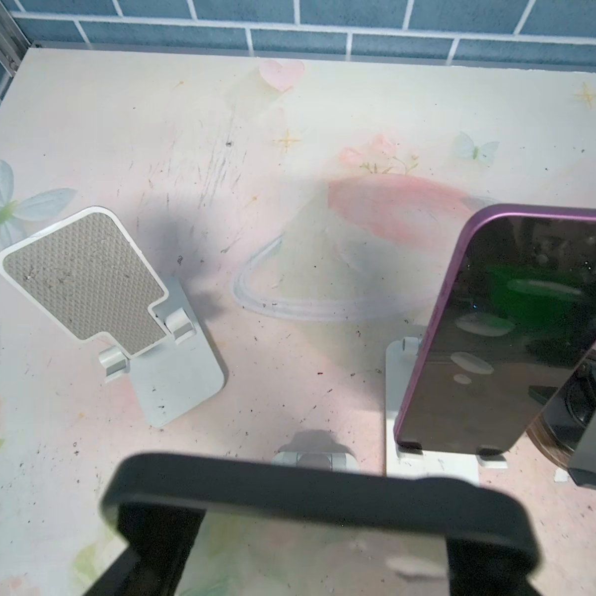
Between the pink-edged phone and the white stand at [433, 464], the nearer to the camera turns out to be the pink-edged phone.
